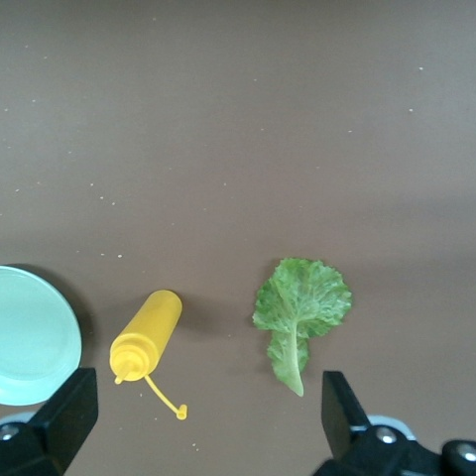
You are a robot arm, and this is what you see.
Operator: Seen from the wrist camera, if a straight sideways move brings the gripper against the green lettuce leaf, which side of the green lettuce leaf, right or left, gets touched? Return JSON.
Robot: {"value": "left"}
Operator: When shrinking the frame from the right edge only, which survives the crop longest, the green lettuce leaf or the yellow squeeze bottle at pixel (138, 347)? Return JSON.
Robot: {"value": "the yellow squeeze bottle"}
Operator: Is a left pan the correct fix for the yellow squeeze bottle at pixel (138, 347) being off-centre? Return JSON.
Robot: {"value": "yes"}
